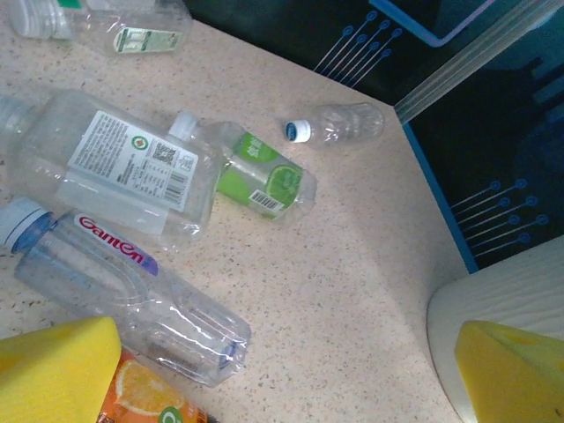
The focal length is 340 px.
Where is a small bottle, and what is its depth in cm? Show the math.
Position in the image: (331, 123)
Edges: (332, 104), (336, 141)
Span in pixels = √((336 − 332)² + (141 − 104)²) = 37 px
Actual span ≈ 5.3 cm
Distance = focal length × actual span / span in pixels = 340 × 5.3 / 37 = 48.7 cm
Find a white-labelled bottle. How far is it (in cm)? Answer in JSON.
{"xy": [112, 26], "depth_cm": 33.1}
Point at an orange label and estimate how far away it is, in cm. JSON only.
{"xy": [139, 397], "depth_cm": 18.6}
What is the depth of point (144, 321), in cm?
22.4
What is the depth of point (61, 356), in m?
0.07
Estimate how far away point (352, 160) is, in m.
0.56
